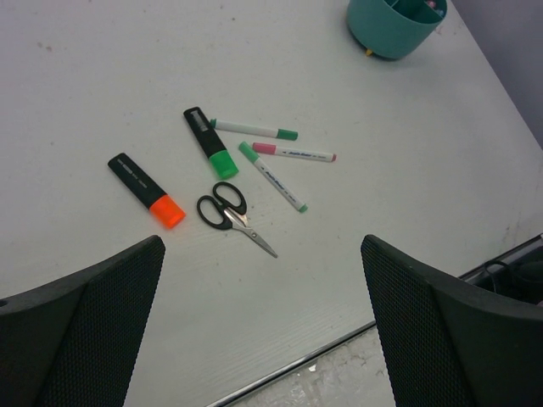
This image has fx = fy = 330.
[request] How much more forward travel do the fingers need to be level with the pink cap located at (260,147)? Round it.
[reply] In the pointing direction, the distance still to close between the jaws and the pink cap located at (260,147) is 27 cm.
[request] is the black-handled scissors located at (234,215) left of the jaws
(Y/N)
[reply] Y
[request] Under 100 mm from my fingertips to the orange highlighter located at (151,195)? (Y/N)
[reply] N
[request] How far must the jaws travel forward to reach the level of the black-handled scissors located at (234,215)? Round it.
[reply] Only counting the approach direction, the black-handled scissors located at (234,215) is forward of the fingertip plane by 18 cm.
